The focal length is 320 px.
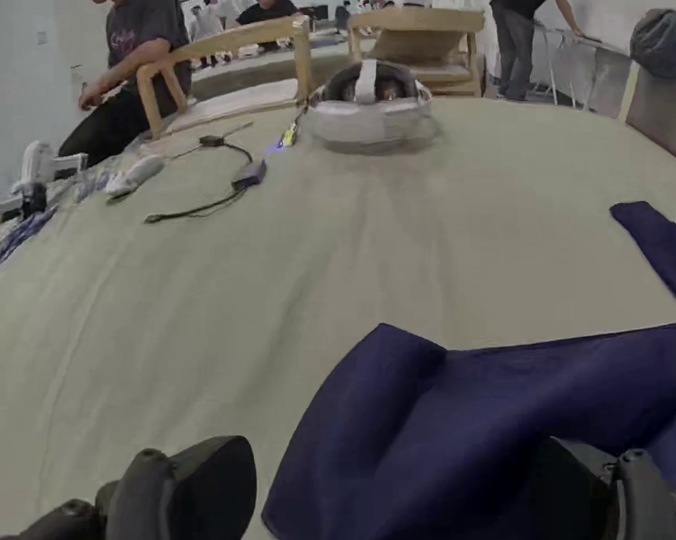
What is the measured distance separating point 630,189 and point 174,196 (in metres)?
0.665

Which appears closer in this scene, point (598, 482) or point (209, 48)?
point (598, 482)

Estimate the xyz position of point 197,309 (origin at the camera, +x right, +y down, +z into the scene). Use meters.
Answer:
(-0.119, 0.030, 0.251)

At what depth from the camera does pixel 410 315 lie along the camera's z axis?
21.6 centimetres

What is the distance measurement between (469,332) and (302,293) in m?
0.128

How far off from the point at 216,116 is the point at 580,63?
288.4 centimetres

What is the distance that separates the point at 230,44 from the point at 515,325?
1.396 metres

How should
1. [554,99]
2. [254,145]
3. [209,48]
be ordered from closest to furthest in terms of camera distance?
[254,145], [209,48], [554,99]

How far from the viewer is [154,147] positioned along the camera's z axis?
0.680 m

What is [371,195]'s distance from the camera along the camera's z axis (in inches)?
13.33

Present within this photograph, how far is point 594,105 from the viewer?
1.900m

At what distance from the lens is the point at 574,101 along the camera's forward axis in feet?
7.076

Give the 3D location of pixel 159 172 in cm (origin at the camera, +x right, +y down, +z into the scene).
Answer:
(-33.4, -18.4, 52.3)

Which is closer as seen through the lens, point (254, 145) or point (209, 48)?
point (254, 145)

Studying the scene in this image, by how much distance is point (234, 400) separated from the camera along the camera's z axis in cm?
18.7

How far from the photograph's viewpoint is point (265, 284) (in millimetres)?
259

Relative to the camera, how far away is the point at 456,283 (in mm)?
233

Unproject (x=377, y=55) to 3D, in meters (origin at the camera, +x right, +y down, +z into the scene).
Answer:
(0.133, -0.947, 1.198)

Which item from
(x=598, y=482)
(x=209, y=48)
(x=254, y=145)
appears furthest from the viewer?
(x=209, y=48)

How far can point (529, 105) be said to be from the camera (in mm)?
625

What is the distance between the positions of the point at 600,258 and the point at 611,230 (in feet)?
0.216

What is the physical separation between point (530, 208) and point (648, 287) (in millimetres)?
152
